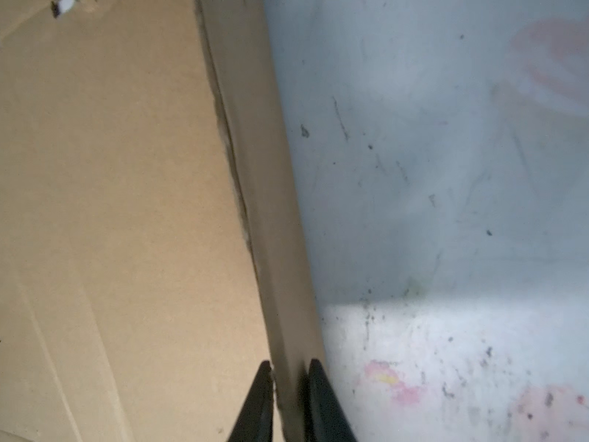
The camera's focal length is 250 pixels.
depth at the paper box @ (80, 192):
14.4cm
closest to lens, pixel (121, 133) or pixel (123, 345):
pixel (121, 133)
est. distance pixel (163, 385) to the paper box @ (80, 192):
12.3cm
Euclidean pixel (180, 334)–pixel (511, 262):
16.2cm
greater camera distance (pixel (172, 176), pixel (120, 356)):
pixel (120, 356)
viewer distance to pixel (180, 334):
14.1cm
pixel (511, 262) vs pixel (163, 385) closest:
pixel (511, 262)
